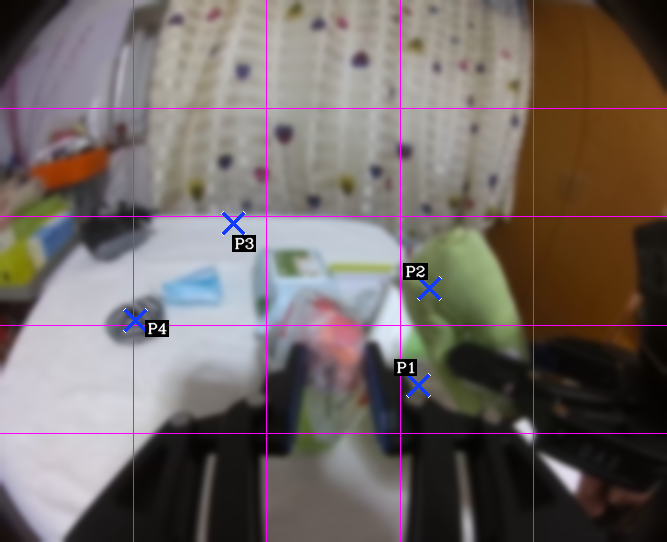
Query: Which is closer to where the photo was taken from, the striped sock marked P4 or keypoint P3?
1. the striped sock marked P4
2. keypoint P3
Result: 1.
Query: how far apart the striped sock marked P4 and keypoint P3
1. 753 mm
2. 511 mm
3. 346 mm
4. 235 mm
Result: 3.
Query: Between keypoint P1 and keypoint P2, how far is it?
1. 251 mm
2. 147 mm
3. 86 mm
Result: 2.
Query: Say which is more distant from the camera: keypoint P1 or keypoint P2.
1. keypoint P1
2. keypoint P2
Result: 1.
